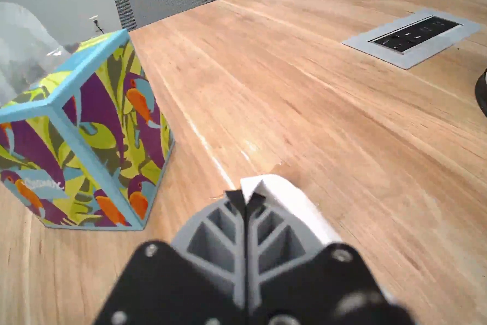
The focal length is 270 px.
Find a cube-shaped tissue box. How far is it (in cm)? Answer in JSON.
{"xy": [80, 146], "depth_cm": 15.4}
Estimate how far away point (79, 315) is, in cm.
16.2
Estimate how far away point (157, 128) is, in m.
0.251
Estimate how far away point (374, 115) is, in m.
0.272
